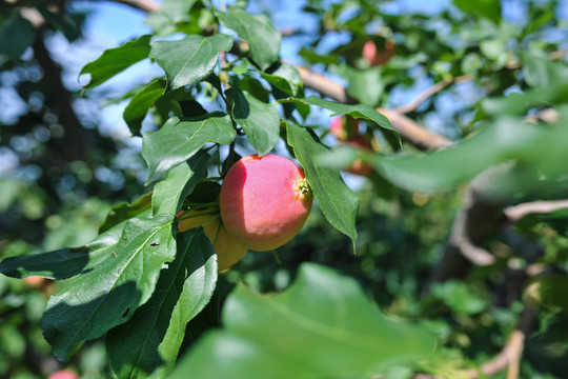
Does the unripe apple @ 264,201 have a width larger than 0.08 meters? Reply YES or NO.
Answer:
NO
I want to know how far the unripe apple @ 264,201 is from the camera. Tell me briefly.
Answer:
The depth of the unripe apple @ 264,201 is 0.293 meters.
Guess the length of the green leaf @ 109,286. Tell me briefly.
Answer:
The true length of the green leaf @ 109,286, not its pixel size, is 0.075 meters.
